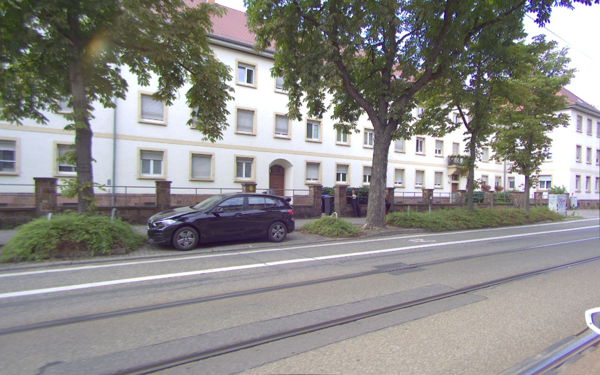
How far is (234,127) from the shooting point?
1970 cm

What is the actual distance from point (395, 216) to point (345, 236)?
362 cm

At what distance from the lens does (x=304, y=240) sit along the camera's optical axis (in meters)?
9.52

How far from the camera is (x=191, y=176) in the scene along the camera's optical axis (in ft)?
60.8

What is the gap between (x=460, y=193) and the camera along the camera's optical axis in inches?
870

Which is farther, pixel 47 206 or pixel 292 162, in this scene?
pixel 292 162

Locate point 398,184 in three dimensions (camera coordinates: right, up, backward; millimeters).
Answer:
(8495, 456, -27259)

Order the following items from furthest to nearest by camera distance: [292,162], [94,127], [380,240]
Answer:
[292,162] > [94,127] > [380,240]

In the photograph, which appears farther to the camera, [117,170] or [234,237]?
[117,170]

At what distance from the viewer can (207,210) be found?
27.6 ft

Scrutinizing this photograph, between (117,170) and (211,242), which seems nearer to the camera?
(211,242)

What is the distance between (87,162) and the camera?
25.3 ft

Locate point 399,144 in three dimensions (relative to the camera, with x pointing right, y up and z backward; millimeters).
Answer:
(8763, 3932, -27695)

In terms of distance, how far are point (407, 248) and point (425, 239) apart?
7.06 feet

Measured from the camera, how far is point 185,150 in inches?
717

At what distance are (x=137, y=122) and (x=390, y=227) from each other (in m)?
14.4

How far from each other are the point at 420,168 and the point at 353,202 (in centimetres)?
1480

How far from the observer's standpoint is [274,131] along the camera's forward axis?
21.3 meters

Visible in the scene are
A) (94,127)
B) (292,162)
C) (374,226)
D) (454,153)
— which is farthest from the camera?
(454,153)

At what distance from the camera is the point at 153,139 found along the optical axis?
56.9ft

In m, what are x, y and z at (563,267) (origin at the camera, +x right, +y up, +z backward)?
(5.26, -1.51, -6.18)

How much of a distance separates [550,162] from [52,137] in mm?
42123

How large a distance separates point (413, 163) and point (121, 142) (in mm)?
23328
